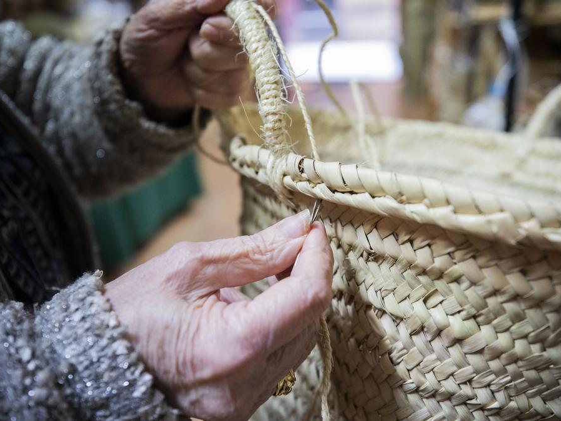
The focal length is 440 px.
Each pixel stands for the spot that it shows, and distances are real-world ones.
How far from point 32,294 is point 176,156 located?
25cm

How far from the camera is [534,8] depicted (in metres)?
1.58

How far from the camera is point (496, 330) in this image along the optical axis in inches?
11.1

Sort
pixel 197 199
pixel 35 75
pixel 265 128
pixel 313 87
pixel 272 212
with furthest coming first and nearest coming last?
pixel 313 87 > pixel 197 199 > pixel 35 75 > pixel 272 212 > pixel 265 128

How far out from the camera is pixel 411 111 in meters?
2.12

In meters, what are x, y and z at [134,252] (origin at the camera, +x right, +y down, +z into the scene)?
(-0.50, 0.14, 1.53)

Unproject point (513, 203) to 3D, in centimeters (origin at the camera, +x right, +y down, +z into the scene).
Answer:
(13, 0, 24)

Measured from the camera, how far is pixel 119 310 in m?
0.29

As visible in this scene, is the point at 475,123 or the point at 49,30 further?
the point at 49,30

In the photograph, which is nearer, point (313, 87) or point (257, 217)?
point (257, 217)

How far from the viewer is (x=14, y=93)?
63cm

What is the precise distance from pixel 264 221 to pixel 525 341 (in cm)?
26

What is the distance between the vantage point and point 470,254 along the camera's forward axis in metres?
0.28

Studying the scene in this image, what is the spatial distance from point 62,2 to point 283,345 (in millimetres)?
1752

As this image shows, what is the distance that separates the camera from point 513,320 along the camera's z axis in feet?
0.91

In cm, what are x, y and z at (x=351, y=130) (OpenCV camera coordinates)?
(12, -14, 74)

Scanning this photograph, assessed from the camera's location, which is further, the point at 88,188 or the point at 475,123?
the point at 475,123

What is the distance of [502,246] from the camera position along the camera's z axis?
0.26 metres

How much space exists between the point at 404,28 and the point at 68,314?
8.53 feet

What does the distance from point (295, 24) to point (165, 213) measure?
9.50 feet

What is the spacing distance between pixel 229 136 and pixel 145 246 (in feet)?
3.93

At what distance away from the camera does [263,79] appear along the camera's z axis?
1.13 ft

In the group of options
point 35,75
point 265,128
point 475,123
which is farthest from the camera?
point 475,123
